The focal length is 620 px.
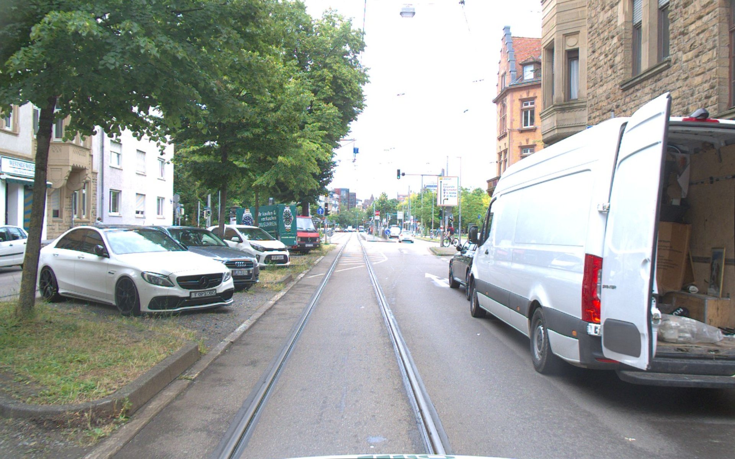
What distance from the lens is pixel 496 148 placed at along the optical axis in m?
57.0

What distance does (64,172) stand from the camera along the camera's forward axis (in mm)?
29952

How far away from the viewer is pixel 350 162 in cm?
4136

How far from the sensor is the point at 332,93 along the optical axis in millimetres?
31305

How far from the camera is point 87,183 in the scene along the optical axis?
35084 millimetres

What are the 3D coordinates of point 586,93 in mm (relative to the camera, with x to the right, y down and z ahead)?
(6463, -3828, 18791)

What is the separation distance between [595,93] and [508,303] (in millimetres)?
11727

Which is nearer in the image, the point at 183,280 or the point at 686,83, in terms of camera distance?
the point at 183,280

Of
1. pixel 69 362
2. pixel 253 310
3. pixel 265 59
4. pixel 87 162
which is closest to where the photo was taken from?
pixel 69 362

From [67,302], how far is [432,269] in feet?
48.4

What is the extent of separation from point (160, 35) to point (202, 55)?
97.7 inches

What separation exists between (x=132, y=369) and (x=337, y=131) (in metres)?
25.8

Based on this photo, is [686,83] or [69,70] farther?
[686,83]

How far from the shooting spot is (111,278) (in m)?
10.3

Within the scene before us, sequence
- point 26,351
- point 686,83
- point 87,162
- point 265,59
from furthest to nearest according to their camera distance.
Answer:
point 87,162
point 686,83
point 265,59
point 26,351

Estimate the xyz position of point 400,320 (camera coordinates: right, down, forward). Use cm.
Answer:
(46, 153, 1046)

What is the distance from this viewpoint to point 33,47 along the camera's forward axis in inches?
240

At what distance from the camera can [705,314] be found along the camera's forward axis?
652 centimetres

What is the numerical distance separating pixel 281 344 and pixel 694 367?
16.4 ft

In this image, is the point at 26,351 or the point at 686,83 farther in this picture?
the point at 686,83

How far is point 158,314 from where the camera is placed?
9.61 m

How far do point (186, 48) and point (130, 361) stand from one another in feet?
10.3

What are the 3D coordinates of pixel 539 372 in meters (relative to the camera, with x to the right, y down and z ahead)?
(1.82, 1.54, 6.78)
